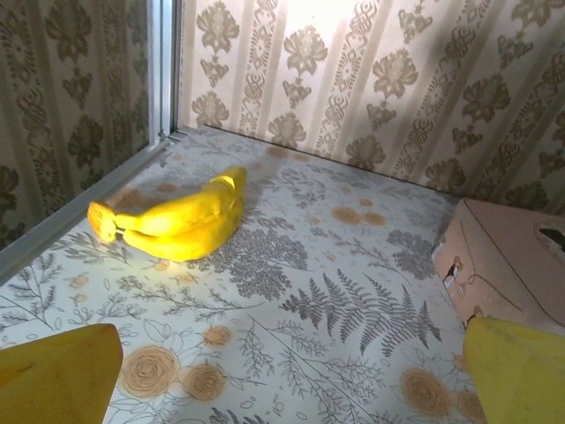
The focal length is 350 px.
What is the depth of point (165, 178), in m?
0.450
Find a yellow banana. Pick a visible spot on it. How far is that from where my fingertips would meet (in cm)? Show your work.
Where the fingertips would meet: at (292, 338), depth ≈ 9.4 cm
Yellow banana: at (177, 225), depth ≈ 30.7 cm
Ahead = object depth - fingertip depth = 30.7 - 9.4 = 21.3 cm
Right of the fingertips ≈ -9.8 cm
Down from the fingertips ≈ -2.3 cm
Straight-line distance = √(ahead² + right² + down²) = √(21.3² + (-9.8)² + (-2.3)²) = 23.6 cm
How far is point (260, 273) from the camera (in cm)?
34.9
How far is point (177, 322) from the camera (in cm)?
28.3
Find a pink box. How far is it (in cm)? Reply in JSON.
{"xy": [512, 266], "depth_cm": 29.7}
